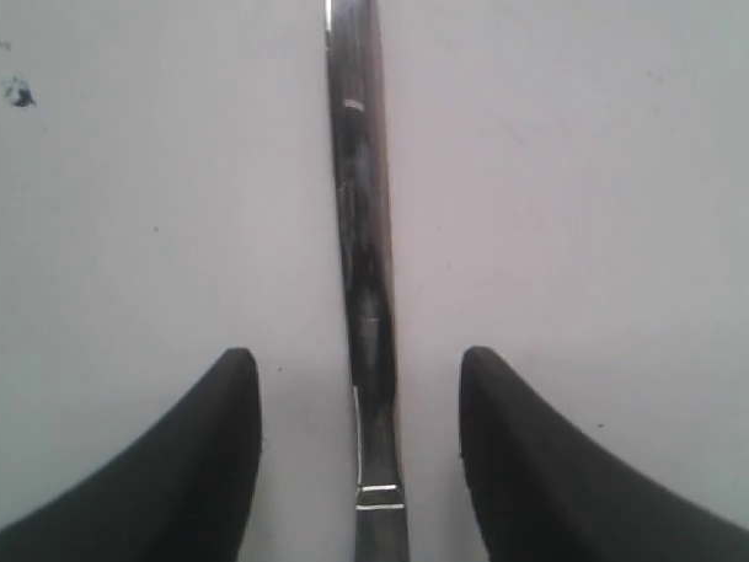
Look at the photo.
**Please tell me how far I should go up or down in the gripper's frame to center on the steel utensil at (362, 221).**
0.034 metres up

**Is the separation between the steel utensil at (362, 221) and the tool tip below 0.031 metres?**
no

